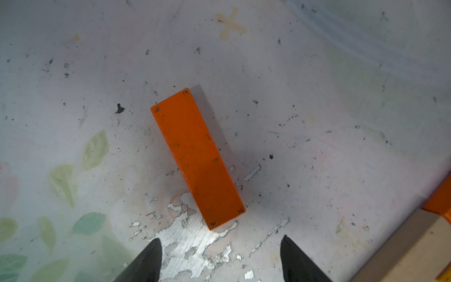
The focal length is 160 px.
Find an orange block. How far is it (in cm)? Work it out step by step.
Pixel: (177, 115)
Opposite edges: (179, 168), (217, 149)
Size in the image = √((217 - 179)² + (168 - 149)²) = 42 px
Actual size ≈ 2.8 cm
Depth = focal length · actual size / size in the image = 160 · 2.8 / 42 = 10.7 cm
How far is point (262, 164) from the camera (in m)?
0.121
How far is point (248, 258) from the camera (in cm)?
12.4
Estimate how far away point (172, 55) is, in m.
0.115
